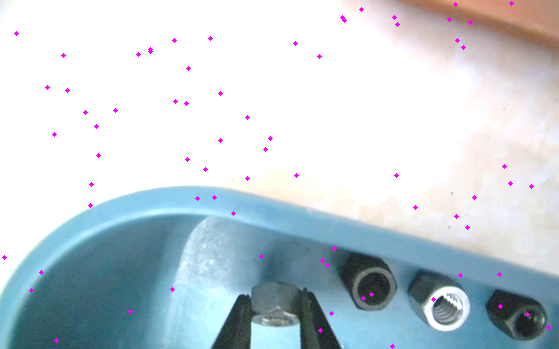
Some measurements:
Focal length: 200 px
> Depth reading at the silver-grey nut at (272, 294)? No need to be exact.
90 mm
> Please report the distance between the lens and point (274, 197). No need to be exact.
107 mm
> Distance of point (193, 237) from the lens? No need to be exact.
108 mm
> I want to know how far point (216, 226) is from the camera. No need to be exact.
108 mm
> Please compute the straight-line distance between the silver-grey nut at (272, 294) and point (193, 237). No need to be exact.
51 mm
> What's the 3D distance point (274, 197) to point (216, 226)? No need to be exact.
35 mm
